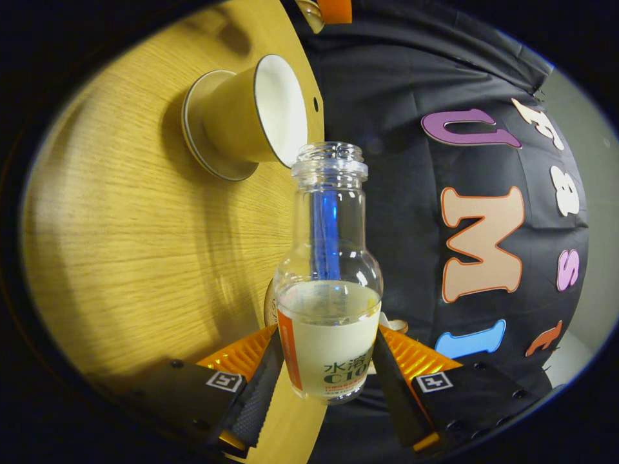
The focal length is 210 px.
How far into the scene is point (446, 345), counting from the camera? I'd estimate 446 mm.
Quick one: depth of point (393, 251)? The depth is 535 mm.
As seen in the photo, which lies farther from the camera: point (429, 238) or point (370, 330)? It would be point (429, 238).
Work out which of point (431, 104) and point (251, 340) is closer to the camera. Point (251, 340) is nearer the lens.
Depth reading at point (326, 200)? Approximately 95 mm.
